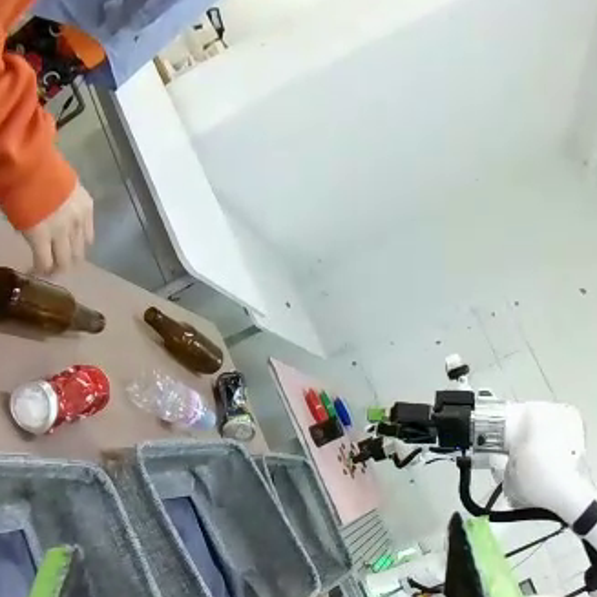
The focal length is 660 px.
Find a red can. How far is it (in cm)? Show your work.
Position in the image: (62, 400)
Edges: (51, 377), (68, 421)
Size in the image = sqrt((68 - 51)^2 + (421 - 377)^2) = 47 px
Physical size: about 4.5 cm
Distance = focal length * physical size / size in the image = 660 * 4.5 / 47 = 63.2 cm
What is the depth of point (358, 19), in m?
2.003
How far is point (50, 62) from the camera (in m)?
1.234
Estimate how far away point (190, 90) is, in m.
2.180
